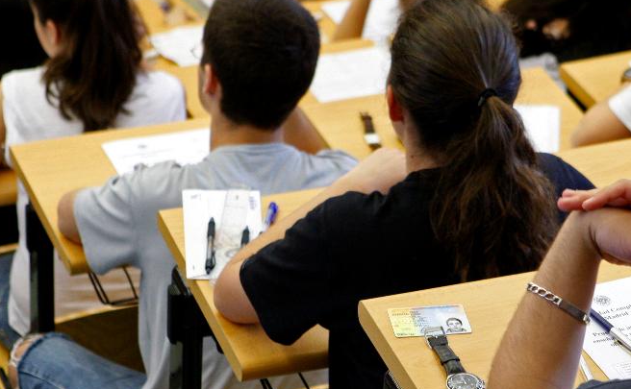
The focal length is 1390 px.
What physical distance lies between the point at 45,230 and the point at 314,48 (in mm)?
609

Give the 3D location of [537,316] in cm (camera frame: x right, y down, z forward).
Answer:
(25, 14, 156)

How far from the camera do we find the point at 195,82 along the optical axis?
3314 mm

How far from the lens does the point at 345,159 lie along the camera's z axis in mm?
2454

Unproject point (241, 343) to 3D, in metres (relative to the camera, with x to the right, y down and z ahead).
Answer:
(-0.10, 0.21, 1.96)

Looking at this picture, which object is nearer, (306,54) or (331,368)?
(331,368)

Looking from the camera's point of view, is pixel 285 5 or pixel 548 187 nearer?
pixel 548 187

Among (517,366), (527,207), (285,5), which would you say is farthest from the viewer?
(285,5)

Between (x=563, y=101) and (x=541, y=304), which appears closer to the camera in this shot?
(x=541, y=304)

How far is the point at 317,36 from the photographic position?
242 cm

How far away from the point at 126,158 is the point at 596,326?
1129 mm

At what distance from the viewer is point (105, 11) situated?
2909mm

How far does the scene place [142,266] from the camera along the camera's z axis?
2412 mm

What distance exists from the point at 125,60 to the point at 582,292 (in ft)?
5.23

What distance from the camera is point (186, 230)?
2.15 m

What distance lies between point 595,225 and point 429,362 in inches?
10.7

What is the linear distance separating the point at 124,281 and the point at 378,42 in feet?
3.77

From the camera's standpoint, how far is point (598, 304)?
5.95 feet

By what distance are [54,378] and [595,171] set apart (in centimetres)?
108

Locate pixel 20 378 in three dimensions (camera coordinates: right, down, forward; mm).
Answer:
(-565, 355, 2682)

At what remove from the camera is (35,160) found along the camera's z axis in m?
2.60

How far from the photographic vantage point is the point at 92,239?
7.72 feet

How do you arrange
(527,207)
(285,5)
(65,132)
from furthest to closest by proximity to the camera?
(65,132), (285,5), (527,207)
